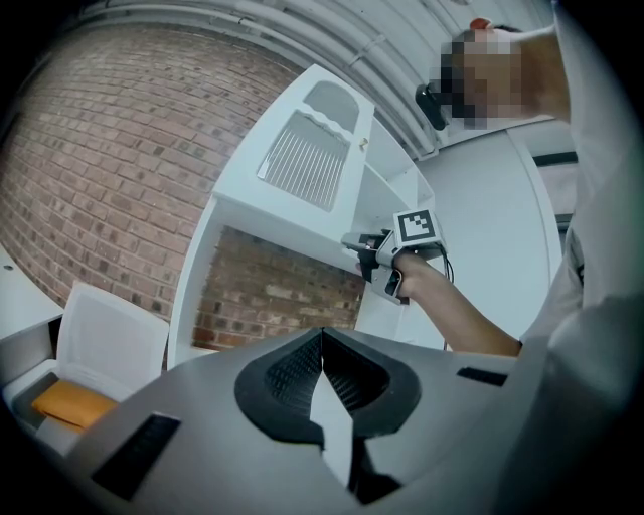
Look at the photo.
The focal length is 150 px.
What's the camera's distance to the spot at pixel (446, 325) in centimetres? Roughly is fine. Leave out the unit.
Answer: 19
What's the z-distance of the spot at pixel (310, 114) from the camera in centimetres? Roughly is fine. Leave out the unit.
Answer: 32
What's the camera depth reading for the spot at pixel (273, 328) in centimetres? Roughly is fine. Leave out the unit.
Answer: 59
